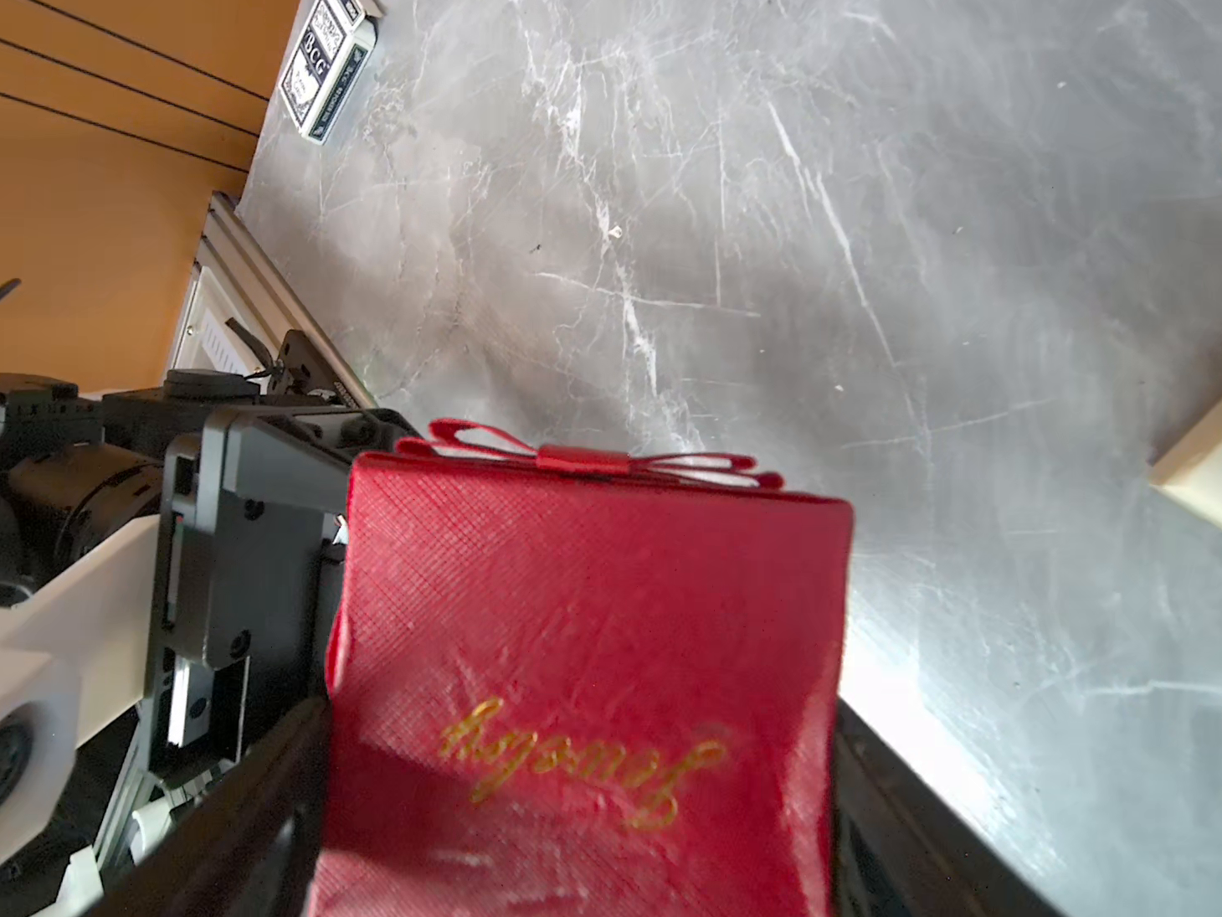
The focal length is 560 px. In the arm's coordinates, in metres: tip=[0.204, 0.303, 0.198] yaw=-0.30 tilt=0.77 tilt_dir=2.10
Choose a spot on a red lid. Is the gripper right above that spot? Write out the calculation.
Red lid: pixel (584, 612)
Where the gripper would land: (573, 727)
Error right in the picture: about 0.007 m
Error up in the picture: about 0.021 m
Picture right, in the arm's axes = (cos(yaw), sin(yaw)) = (cos(-0.30), sin(-0.30)) = (0.955, -0.296)
Picture up, in the arm's axes = (-sin(yaw), cos(yaw)) = (0.296, 0.955)
Move = error right * picture right + error up * picture up = 0.007 * (0.955, -0.296) + 0.021 * (0.296, 0.955) = (0.013, 0.018) m
Target = tip + move = (0.204, 0.303) + (0.013, 0.018) = (0.217, 0.321) m
Distance to move = sqrt(0.013^2 + 0.018^2) = 0.022 m
Lined up (within 0.02 m)? 0.022 >= 0.02, so no
